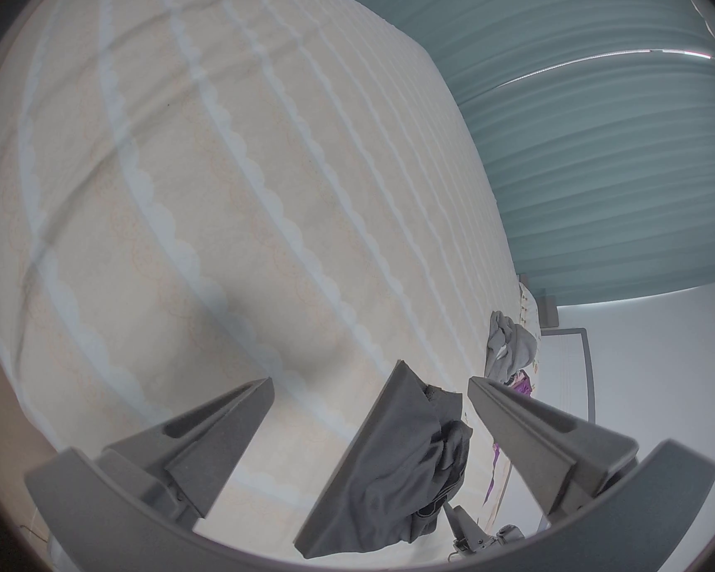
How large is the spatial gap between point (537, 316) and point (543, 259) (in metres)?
0.519

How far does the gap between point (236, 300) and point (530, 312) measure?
4.735 feet

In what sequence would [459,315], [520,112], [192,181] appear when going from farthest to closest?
[520,112] → [459,315] → [192,181]

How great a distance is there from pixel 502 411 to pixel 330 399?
0.481 ft

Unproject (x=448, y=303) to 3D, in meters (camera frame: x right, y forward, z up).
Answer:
(0.157, 0.355, -0.030)

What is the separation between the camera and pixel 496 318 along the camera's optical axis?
55.8cm

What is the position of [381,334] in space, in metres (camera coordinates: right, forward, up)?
(0.025, 0.228, -0.052)

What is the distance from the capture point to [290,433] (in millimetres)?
145

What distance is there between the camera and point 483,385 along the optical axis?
0.078 meters

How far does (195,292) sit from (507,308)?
0.978 metres

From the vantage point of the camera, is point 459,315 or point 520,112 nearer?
point 459,315

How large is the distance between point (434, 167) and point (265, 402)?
47.8 cm

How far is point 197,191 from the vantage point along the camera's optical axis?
0.119 metres

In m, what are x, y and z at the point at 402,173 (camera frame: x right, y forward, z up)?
(0.067, 0.300, 0.172)

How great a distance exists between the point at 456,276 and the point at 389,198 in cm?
22.2

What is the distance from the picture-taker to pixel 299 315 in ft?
0.547

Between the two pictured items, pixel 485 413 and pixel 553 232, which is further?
pixel 553 232

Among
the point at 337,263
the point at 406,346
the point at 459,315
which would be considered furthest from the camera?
the point at 459,315

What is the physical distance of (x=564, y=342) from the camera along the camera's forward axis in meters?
1.076

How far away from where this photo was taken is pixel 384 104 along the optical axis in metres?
0.296

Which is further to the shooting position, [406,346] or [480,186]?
[480,186]

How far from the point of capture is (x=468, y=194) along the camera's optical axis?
56.4 centimetres

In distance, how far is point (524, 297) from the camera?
3.748 ft
